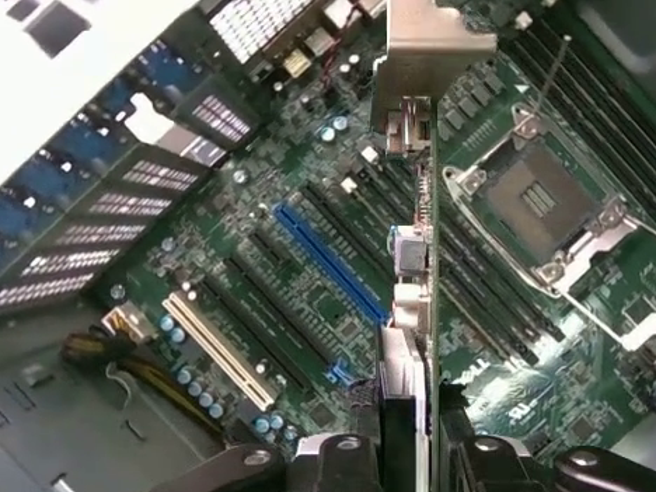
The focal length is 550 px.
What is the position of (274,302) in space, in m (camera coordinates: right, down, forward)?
(-0.031, 0.032, 0.322)

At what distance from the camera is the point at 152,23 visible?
0.593ft

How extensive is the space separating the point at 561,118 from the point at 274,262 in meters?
0.19

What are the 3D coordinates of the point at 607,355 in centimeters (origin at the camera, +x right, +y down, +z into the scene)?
(16.8, 6.6, 31.8)

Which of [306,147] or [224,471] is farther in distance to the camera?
[306,147]

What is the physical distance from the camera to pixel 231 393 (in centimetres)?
33.5

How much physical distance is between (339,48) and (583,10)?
0.14m

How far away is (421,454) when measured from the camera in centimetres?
13.0

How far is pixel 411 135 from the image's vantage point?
5.79 inches

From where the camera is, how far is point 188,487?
93 millimetres

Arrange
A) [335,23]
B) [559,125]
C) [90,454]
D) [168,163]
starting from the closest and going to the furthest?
[90,454]
[168,163]
[335,23]
[559,125]

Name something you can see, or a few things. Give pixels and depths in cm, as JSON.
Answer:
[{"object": "motherboard", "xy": [265, 317], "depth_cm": 33.2}, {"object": "clamped card", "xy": [404, 303], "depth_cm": 15.0}, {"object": "gpu", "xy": [404, 345], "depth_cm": 14.9}]

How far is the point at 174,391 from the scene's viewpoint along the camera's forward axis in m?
0.33

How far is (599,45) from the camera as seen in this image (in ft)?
1.03

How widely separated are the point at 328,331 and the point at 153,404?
0.10 meters

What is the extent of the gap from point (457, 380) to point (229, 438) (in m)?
0.14

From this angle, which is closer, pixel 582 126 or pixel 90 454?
pixel 90 454

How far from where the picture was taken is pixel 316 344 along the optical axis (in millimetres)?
323
